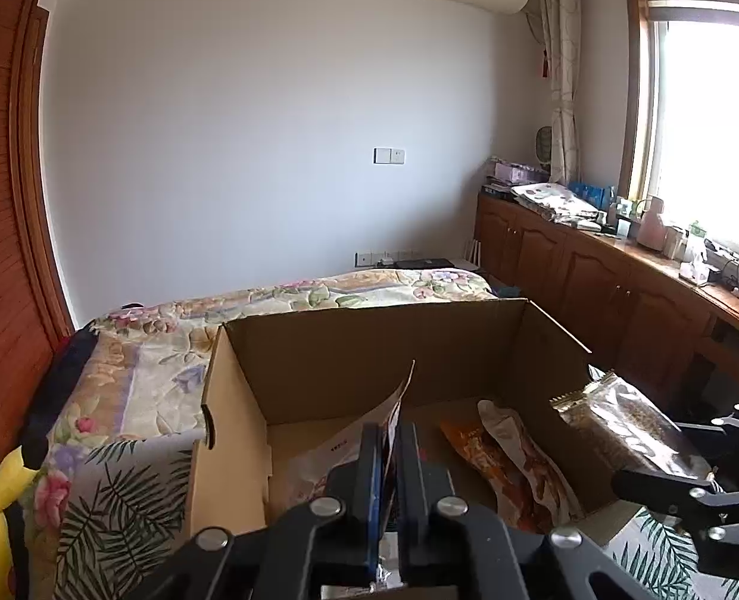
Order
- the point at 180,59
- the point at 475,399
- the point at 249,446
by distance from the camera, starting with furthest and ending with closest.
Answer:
1. the point at 180,59
2. the point at 475,399
3. the point at 249,446

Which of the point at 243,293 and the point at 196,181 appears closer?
the point at 243,293

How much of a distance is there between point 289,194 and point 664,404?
197.5cm

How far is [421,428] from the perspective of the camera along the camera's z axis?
354 millimetres

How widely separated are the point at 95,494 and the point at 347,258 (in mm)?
1909

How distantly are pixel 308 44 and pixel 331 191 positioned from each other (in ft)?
2.72

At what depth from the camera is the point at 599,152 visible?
5.187 ft

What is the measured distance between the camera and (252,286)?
199.3 centimetres

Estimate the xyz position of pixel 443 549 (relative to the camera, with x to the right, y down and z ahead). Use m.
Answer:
(0.015, 0.053, 0.063)

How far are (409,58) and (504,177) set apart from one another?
859mm

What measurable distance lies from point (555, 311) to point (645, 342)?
1.762 feet

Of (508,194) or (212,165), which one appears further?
(508,194)

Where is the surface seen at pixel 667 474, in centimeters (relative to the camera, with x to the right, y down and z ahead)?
(13.7, 7.6, 11.2)

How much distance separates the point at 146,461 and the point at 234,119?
1.73 m

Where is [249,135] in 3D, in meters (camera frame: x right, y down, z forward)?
(-0.601, -0.834, 1.637)

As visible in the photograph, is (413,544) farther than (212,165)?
No

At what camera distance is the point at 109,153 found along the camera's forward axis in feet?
4.63

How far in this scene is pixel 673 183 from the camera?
129.5 cm

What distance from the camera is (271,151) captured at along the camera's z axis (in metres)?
1.71

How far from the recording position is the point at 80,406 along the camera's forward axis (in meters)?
0.57

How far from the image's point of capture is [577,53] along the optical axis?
1.45m

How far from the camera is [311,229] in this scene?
77.16 inches

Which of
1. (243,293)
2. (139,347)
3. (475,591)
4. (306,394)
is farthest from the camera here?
(243,293)
